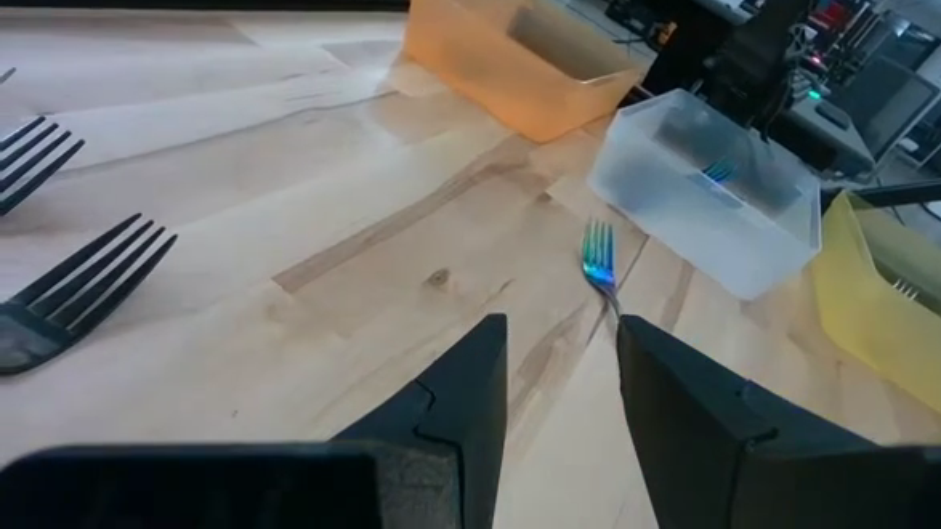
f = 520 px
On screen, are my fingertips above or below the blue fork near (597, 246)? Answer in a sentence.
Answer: The fingertips appear below the blue fork near (597, 246) in the image.
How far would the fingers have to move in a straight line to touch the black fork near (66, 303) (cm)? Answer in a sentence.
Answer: Distance from the claw tips to the black fork near (66, 303) is estimated at 17.6 centimetres.
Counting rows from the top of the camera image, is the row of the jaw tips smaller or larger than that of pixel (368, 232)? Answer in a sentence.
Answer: The row number is larger for the jaw tips.
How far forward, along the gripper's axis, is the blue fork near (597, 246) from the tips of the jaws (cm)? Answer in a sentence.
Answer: The approach depth from the fingertips to the blue fork near (597, 246) is about 25.2 centimetres.
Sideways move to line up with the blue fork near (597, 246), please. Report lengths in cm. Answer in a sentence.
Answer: For the fingers to line up with the blue fork near (597, 246), the hand should shift 4.6 centimetres right.
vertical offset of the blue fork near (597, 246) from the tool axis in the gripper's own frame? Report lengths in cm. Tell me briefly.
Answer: You'd move 7.2 centimetres down.
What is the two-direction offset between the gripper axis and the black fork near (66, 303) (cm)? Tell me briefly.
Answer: Move 16.3 centimetres left and 2.3 centimetres down.
